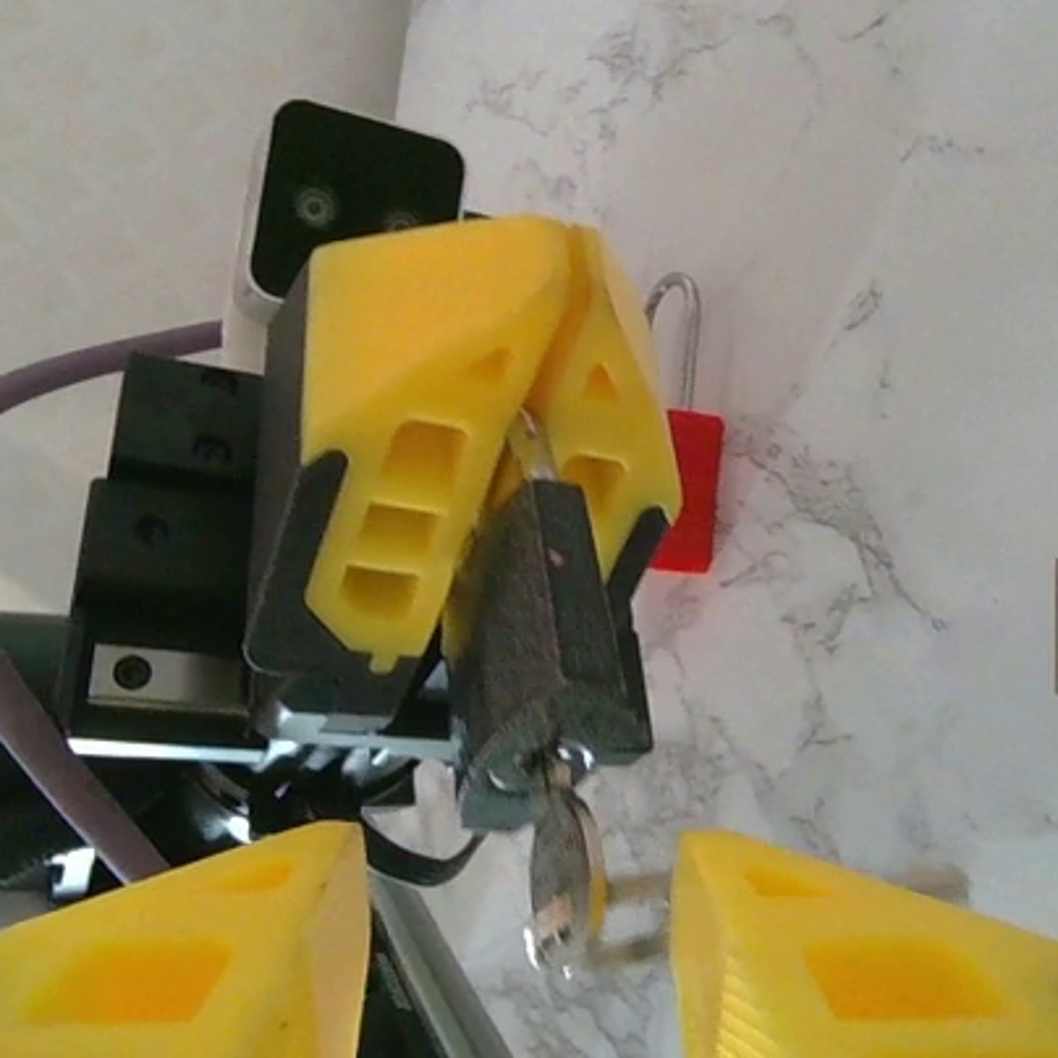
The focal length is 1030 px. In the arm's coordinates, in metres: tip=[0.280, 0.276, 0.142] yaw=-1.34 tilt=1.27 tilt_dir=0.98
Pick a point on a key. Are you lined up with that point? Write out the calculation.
Key: at (564, 878)
Where the gripper would land if lowered straight down: (604, 877)
Offset right in the picture: about -0.007 m
Offset up in the picture: about 0.000 m
Picture right, in the arm's axes = (cos(yaw), sin(yaw)) = (cos(-1.34), sin(-1.34)) = (0.229, -0.973)
Picture up, in the arm's axes = (-sin(yaw), cos(yaw)) = (0.973, 0.229)
Move = offset right * picture right + offset up * picture up = -0.007 * (0.229, -0.973) + 0.000 * (0.973, 0.229) = (-0.002, 0.007) m
Target = tip + move = (0.280, 0.276) + (-0.002, 0.007) = (0.278, 0.283) m
Length of the move = sqrt((-0.002)^2 + 0.007^2) = 0.007 m
Lined up (within 0.02 m)? 0.007 < 0.02, so yes
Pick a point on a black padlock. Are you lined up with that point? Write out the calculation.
Black padlock: at (540, 627)
Where the gripper would land if lowered straight down: (604, 877)
Offset right in the picture: about -0.004 m
Offset up in the picture: about 0.025 m
Picture right, in the arm's axes = (cos(yaw), sin(yaw)) = (cos(-1.34), sin(-1.34)) = (0.229, -0.973)
Picture up, in the arm's axes = (-sin(yaw), cos(yaw)) = (0.973, 0.229)
Move = offset right * picture right + offset up * picture up = -0.004 * (0.229, -0.973) + 0.025 * (0.973, 0.229) = (0.023, 0.010) m
Target = tip + move = (0.280, 0.276) + (0.023, 0.010) = (0.303, 0.286) m
Length of the move = sqrt(0.023^2 + 0.010^2) = 0.025 m
Lined up (within 0.02 m)? 0.025 >= 0.02, so no
